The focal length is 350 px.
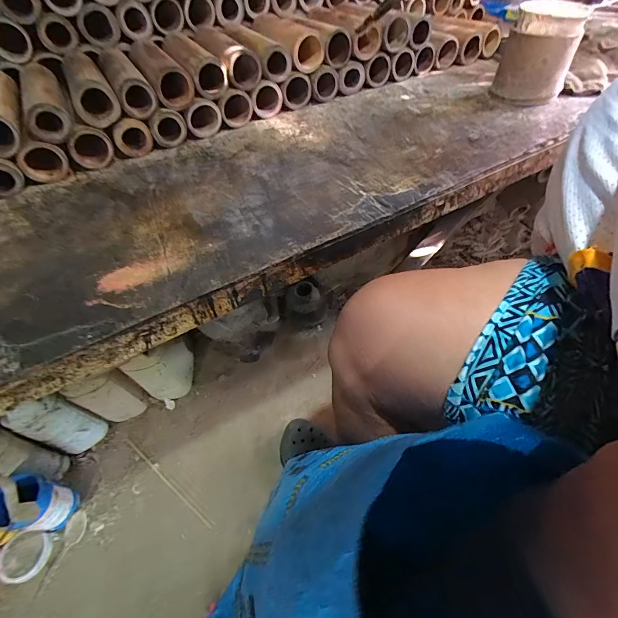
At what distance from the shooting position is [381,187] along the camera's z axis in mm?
462

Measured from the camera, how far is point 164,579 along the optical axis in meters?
0.662

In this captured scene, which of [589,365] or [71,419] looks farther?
[71,419]

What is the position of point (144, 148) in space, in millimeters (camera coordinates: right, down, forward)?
(-254, -247, 544)

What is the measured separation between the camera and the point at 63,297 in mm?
377

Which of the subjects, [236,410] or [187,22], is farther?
[236,410]

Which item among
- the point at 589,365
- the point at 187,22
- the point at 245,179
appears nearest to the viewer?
the point at 589,365

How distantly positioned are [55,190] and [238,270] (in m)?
0.328

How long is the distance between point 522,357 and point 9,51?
2.597 ft

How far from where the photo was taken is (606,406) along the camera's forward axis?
0.260m

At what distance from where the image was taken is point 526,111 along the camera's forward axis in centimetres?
56.4

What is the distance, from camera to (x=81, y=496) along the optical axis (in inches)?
29.29

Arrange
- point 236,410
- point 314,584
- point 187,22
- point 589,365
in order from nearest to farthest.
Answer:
point 314,584, point 589,365, point 187,22, point 236,410

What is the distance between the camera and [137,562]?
68.0 centimetres

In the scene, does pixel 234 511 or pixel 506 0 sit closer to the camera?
pixel 234 511

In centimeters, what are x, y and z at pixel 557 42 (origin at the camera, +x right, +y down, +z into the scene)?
(36.1, -38.7, 51.3)

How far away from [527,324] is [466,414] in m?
0.091

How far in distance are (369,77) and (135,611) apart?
3.494 feet

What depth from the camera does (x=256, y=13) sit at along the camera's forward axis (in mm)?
657

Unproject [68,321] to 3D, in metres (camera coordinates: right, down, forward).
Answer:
(-0.241, 0.013, 0.353)

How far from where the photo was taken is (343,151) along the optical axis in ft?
1.724

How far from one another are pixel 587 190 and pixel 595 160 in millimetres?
28

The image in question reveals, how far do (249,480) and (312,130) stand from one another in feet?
2.254
